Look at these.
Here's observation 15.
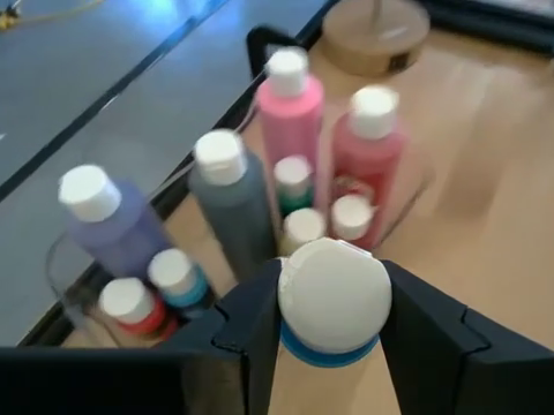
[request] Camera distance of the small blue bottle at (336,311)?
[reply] 3.3 in.
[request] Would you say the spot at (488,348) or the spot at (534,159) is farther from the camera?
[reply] The spot at (534,159).
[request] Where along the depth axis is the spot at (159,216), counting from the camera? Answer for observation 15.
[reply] 15.4 in.
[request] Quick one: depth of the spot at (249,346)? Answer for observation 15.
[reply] 2.5 in.
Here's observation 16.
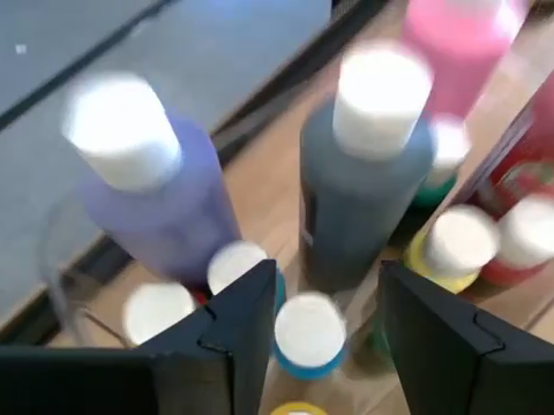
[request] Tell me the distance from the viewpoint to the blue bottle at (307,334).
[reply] 5.4 in.
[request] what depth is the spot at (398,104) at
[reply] 4.2 in.
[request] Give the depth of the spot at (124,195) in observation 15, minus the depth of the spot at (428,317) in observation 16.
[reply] 6.4 in.
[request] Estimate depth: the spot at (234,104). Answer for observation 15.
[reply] 18.0 in.
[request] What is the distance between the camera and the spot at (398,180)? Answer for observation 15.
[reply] 15.7 in.
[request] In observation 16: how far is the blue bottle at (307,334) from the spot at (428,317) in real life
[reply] 2.9 in.
